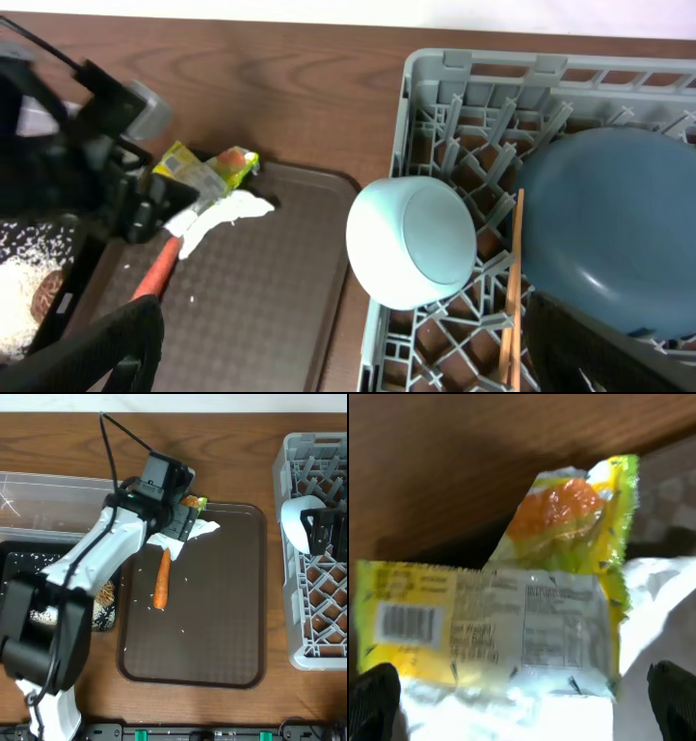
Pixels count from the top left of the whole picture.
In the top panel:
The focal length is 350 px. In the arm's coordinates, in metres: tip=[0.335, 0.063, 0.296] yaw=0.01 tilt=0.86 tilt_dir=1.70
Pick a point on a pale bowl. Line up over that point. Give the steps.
Pale bowl: at (412, 241)
Spot straight below the gripper: (381, 344)
Gap right in the picture ≈ 0.029 m
Gap up in the picture ≈ 0.071 m
Picture right, in the arm's axes = (cos(yaw), sin(yaw)) = (cos(0.01), sin(0.01)) = (1.000, 0.010)
Picture up, in the arm's axes = (-sin(yaw), cos(yaw)) = (-0.010, 1.000)
Move = gap right * picture right + gap up * picture up = 0.029 * (1.000, 0.010) + 0.071 * (-0.010, 1.000) = (0.028, 0.071) m
Goal = tip + move = (0.335, 0.063) + (0.028, 0.071) = (0.363, 0.134) m
Distance to move = sqrt(0.028^2 + 0.071^2) = 0.076 m
Lined up before the move (within 0.02 m)? 0.076 >= 0.02, so no
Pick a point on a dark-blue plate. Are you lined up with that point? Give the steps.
Dark-blue plate: at (615, 233)
Spot straight below the gripper: (381, 344)
Gap right in the picture ≈ 0.198 m
Gap up in the picture ≈ 0.084 m
Picture right, in the arm's axes = (cos(yaw), sin(yaw)) = (cos(0.01), sin(0.01)) = (1.000, 0.010)
Picture up, in the arm's axes = (-sin(yaw), cos(yaw)) = (-0.010, 1.000)
Move = gap right * picture right + gap up * picture up = 0.198 * (1.000, 0.010) + 0.084 * (-0.010, 1.000) = (0.197, 0.086) m
Goal = tip + move = (0.335, 0.063) + (0.197, 0.086) = (0.532, 0.149) m
Distance to move = sqrt(0.197^2 + 0.086^2) = 0.215 m
Lined up (within 0.02 m)? 0.215 >= 0.02, so no
